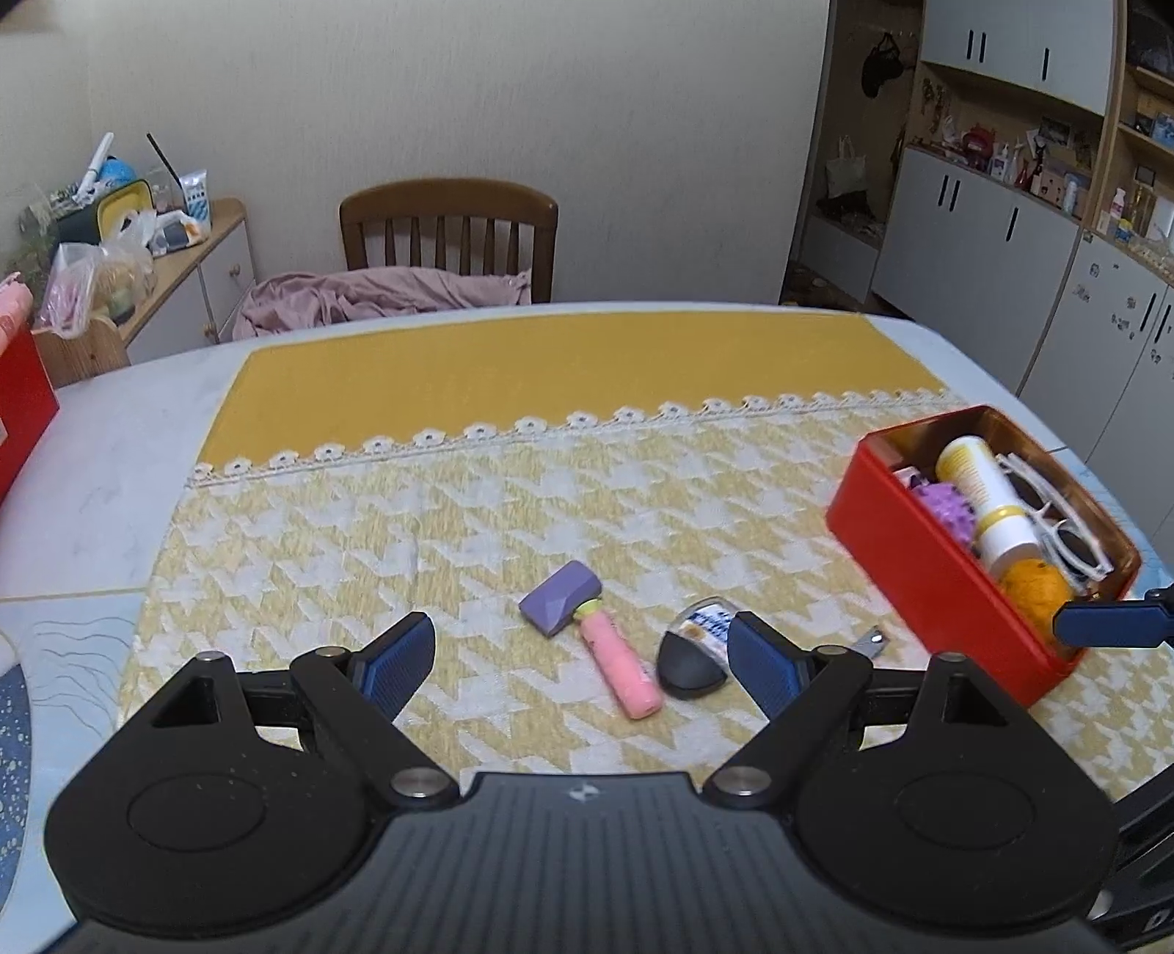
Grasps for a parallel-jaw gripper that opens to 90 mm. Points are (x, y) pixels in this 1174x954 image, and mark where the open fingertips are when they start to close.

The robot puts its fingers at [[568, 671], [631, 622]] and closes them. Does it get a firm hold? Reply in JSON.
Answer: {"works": true}

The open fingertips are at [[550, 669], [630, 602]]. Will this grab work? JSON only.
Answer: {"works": true}

